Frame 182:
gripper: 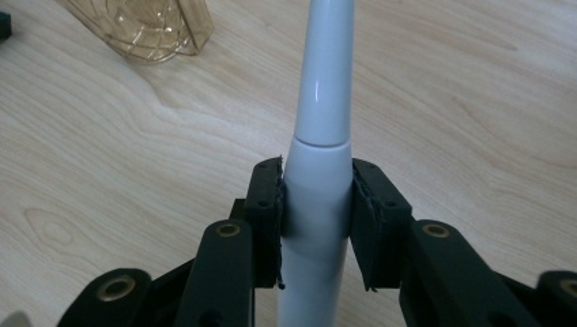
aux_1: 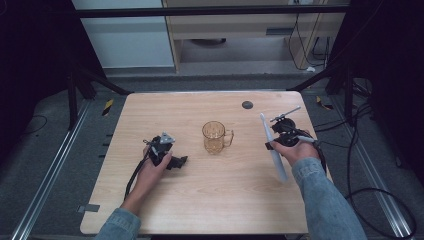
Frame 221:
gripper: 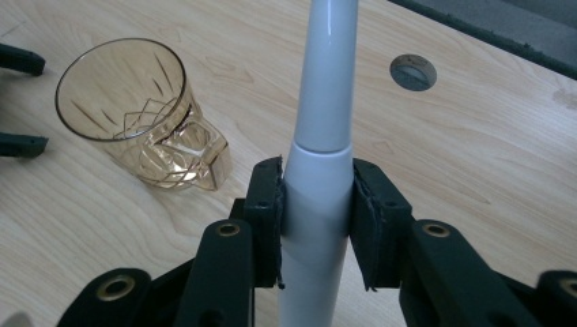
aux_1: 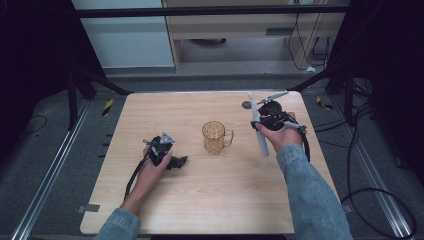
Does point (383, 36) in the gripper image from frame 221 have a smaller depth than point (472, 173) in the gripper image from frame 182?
No.
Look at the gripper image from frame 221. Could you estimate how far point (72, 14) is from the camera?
~33.7 cm.
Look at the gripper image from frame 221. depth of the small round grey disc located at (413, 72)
~31.7 cm.
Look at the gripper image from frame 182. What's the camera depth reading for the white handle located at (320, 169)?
~8.3 cm.
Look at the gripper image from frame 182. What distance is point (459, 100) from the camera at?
~21.4 cm.
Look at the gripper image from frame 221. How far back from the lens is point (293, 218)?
~9.1 cm.
